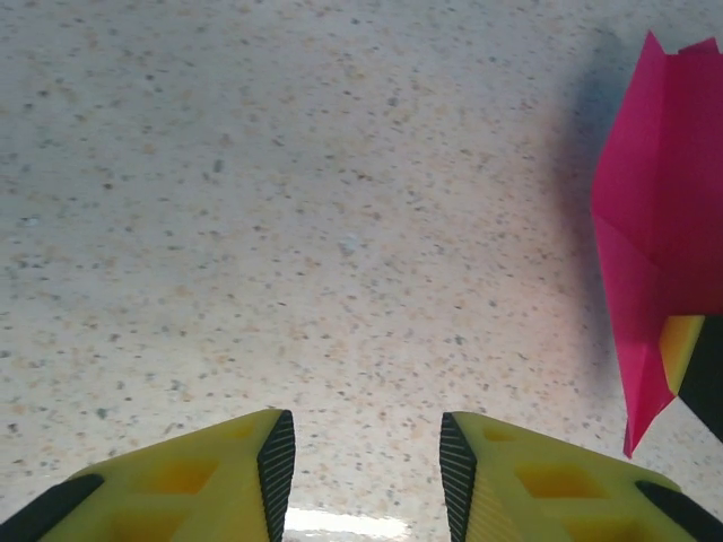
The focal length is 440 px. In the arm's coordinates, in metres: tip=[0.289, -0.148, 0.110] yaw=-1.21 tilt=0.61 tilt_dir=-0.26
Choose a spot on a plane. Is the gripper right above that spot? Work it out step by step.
Plane: pixel (661, 226)
Where the gripper would land: (280, 353)
Gap right in the picture ~ 0.175 m
Gap up in the picture ~ 0.057 m
Picture right, in the arm's axes = (cos(yaw), sin(yaw)) = (cos(-1.21), sin(-1.21)) = (0.353, -0.936)
Picture up, in the arm's axes = (-sin(yaw), cos(yaw)) = (0.936, 0.353)
Move = gap right * picture right + gap up * picture up = 0.175 * (0.353, -0.936) + 0.057 * (0.936, 0.353) = (0.115, -0.144) m
New position = tip + move = (0.289, -0.148) + (0.115, -0.144) = (0.404, -0.292) m
Length of the move = sqrt(0.115**2 + (-0.144)**2) = 0.184 m
Lined up (within 0.02 m)? 0.184 >= 0.02, so no
